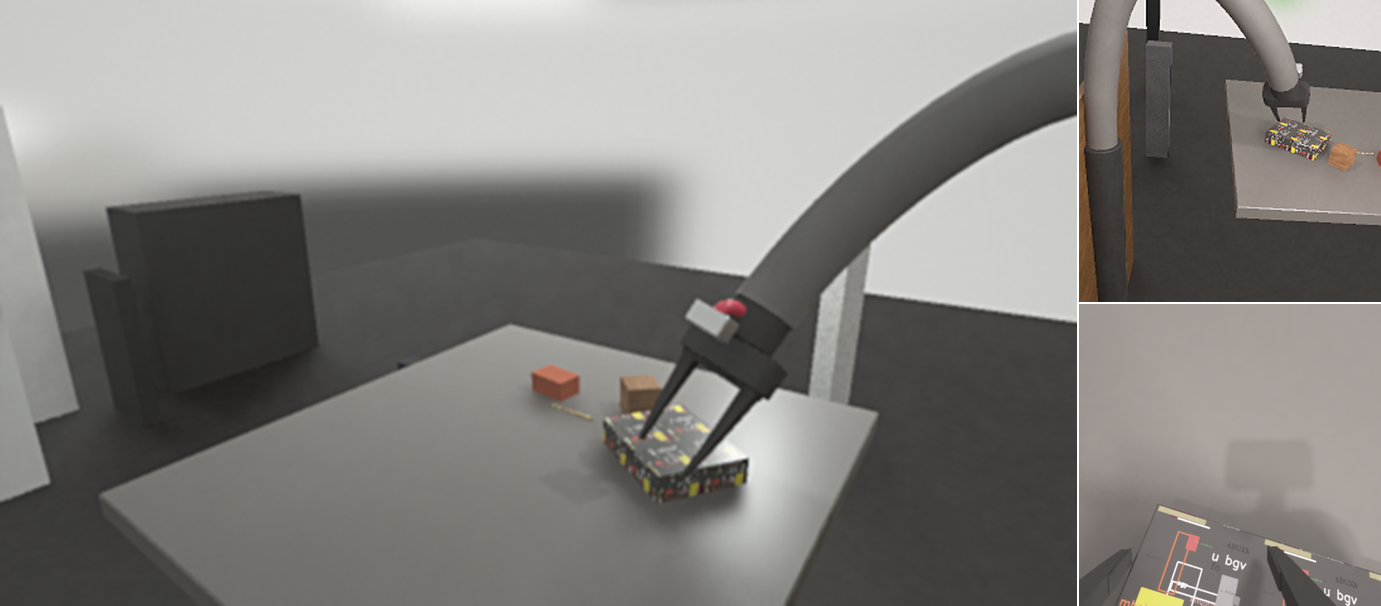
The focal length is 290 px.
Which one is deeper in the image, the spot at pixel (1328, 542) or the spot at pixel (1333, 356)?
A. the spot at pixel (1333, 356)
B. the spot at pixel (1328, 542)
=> A
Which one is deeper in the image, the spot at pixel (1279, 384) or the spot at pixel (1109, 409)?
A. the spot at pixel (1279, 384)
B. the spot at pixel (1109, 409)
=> A
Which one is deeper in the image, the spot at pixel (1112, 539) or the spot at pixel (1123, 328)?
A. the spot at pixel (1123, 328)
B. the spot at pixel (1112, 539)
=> A
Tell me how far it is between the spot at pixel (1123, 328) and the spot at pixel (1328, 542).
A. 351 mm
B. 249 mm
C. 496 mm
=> B
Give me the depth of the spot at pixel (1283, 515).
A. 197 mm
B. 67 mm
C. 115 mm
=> A
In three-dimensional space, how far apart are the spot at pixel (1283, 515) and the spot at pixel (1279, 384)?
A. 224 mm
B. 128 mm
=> B
